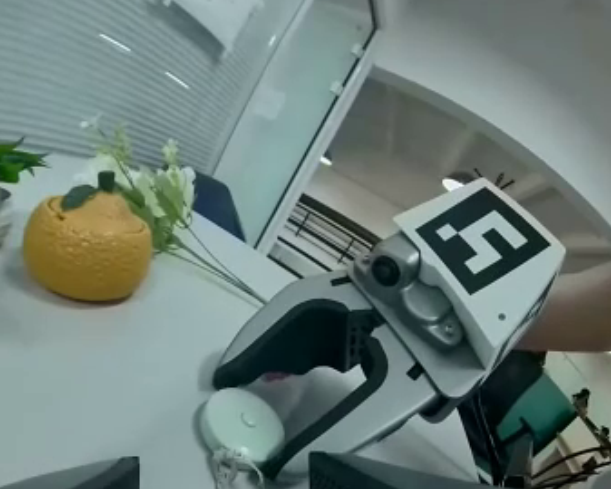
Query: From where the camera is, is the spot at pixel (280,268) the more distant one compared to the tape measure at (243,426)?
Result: yes
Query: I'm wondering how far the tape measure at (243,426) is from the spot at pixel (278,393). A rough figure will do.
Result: around 70 millimeters
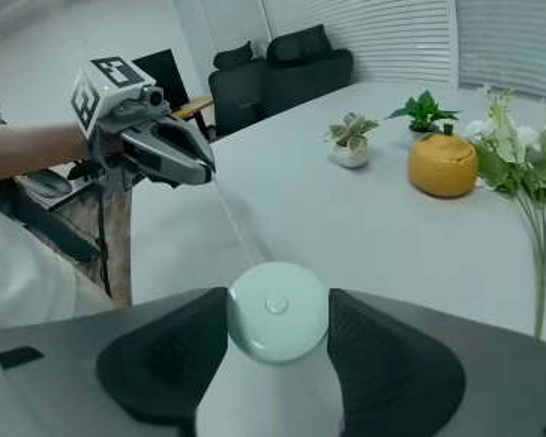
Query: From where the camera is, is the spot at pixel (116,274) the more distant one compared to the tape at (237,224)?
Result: yes
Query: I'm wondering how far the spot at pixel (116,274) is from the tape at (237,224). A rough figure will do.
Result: around 1556 millimeters
